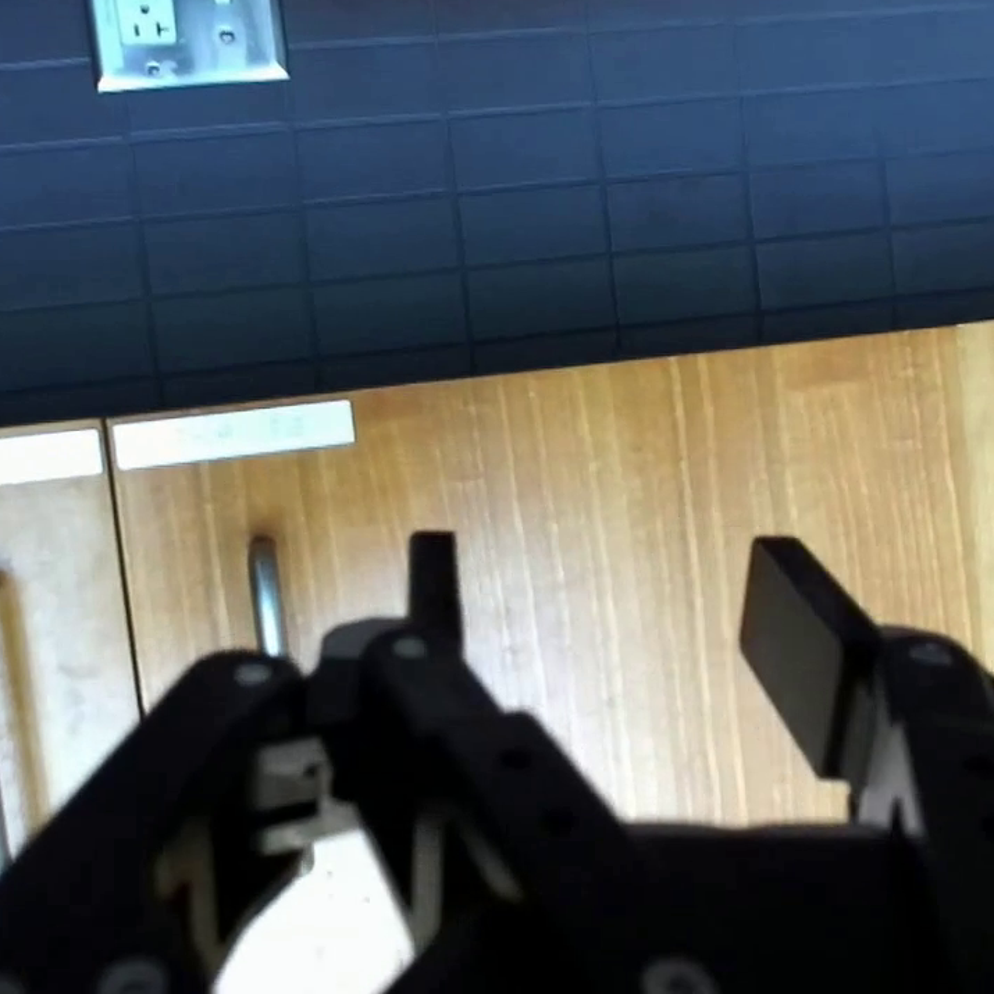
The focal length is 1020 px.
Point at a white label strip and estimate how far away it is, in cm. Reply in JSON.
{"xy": [280, 428], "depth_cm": 33.3}
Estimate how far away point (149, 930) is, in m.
0.082
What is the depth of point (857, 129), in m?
0.677
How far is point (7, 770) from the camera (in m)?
0.328
